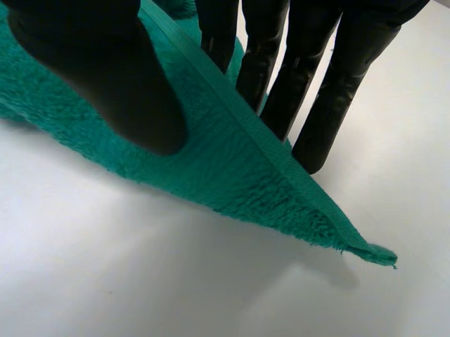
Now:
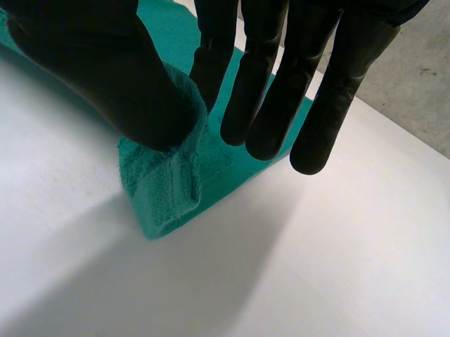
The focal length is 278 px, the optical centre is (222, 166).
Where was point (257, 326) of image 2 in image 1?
[384, 312]
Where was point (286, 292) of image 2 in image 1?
[414, 282]
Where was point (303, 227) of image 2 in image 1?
[433, 213]
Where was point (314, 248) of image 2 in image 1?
[447, 239]
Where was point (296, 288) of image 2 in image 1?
[426, 279]
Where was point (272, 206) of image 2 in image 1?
[396, 189]
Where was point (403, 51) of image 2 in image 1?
out of view
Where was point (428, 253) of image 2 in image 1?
out of view
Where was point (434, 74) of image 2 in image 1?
out of view
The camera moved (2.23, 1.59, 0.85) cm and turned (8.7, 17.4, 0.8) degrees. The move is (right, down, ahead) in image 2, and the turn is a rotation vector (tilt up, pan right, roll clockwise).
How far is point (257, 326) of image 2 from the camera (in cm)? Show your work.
In image 1: (384, 312)
Lens distortion: small
Without the rotation = (384, 312) rotated by (-8.7, -17.4, -0.8) degrees = (296, 347)
Shift in x = 296 - 257 = 39 px
Pixels from centre = 296 - 222 = 74 px
Depth = (focal length * move right - pixels from centre * move ahead) / shift = (278 * 2.23 - 74 * 0.85) / 39 = (619.94 - 62.9) / 39 = 557.04 / 39 = 14.3 cm
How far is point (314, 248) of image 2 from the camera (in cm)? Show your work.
In image 1: (447, 239)
Lens distortion: small
Without the rotation = (447, 239) rotated by (-8.7, -17.4, -0.8) degrees = (340, 267)
Shift in x = 340 - 314 = 26 px
Pixels from centre = 340 - 222 = 118 px
Depth = (focal length * move right - pixels from centre * move ahead) / shift = (278 * 2.23 - 118 * 0.85) / 26 = (619.94 - 100.3) / 26 = 519.64 / 26 = 20.0 cm
